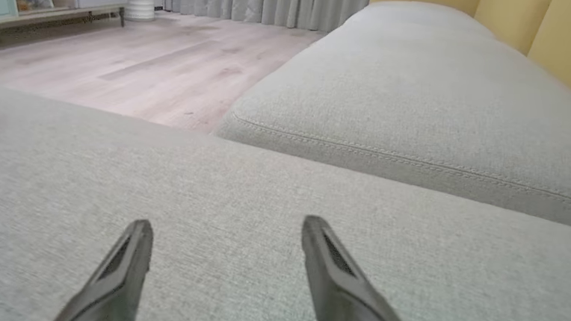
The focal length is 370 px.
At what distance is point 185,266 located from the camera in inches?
6.02

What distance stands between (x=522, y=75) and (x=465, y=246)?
2.258ft

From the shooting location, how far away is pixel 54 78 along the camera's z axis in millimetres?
1578

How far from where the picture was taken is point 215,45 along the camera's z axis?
2518mm

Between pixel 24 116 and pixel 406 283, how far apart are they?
12.49 inches

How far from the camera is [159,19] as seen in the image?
3272 mm

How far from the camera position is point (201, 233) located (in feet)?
0.58

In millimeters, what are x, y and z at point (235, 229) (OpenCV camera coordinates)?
(-25, 35, 184)

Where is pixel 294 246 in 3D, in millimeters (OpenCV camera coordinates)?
(4, 42, 179)

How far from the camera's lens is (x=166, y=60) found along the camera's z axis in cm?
205.7

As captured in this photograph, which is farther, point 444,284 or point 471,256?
point 471,256

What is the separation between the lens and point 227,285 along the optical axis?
14.7cm

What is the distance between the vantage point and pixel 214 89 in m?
1.66

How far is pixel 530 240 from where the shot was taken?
0.23 m

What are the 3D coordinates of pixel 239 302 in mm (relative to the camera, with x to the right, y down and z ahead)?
(-18, 56, 140)

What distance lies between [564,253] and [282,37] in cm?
296.7

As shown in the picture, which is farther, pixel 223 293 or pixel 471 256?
pixel 471 256

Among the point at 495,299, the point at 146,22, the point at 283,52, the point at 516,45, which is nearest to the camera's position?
the point at 495,299

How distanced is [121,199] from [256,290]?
0.10m

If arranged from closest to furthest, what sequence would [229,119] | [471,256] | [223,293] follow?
[223,293] < [471,256] < [229,119]

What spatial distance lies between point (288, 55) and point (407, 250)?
2.40m

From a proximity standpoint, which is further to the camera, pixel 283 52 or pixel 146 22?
pixel 146 22

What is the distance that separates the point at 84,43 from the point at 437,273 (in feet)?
8.37
